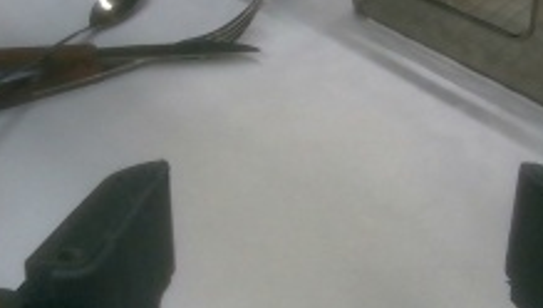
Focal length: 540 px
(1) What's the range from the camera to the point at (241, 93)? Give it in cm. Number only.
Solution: 28.9
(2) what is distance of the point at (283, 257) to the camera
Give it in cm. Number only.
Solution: 21.7
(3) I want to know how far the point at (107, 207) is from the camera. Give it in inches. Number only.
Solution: 3.3
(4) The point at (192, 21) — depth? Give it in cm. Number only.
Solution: 34.6
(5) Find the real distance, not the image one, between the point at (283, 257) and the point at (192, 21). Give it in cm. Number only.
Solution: 18.9
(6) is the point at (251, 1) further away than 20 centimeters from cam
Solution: yes
